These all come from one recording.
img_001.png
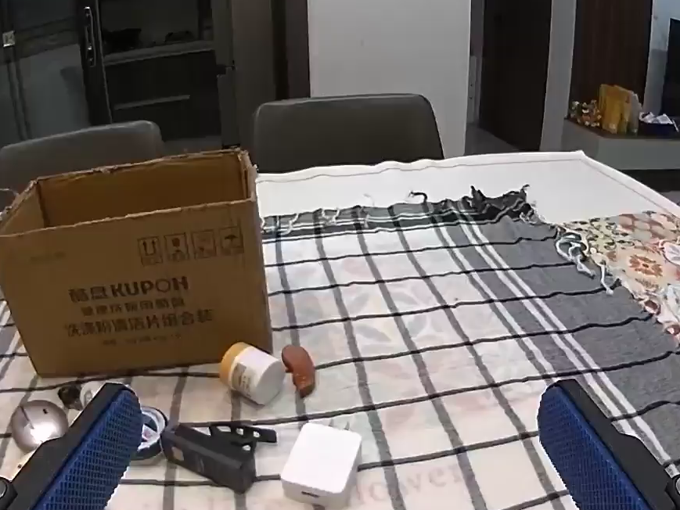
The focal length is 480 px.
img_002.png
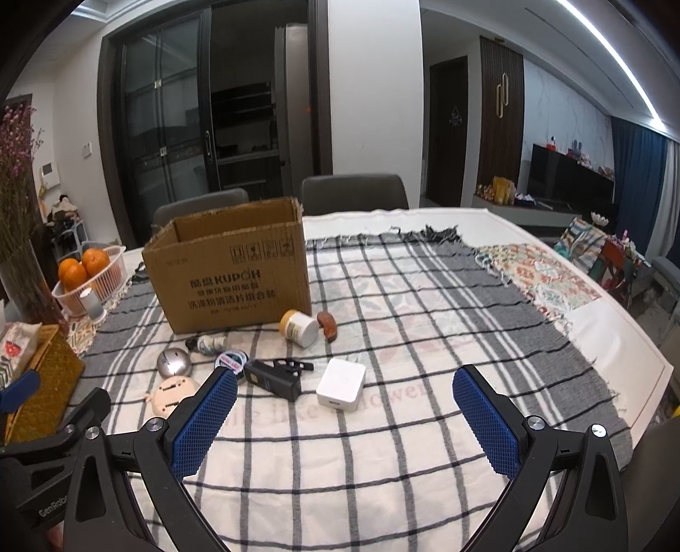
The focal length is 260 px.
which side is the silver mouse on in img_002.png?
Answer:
Left
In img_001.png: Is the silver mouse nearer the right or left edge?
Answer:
Left
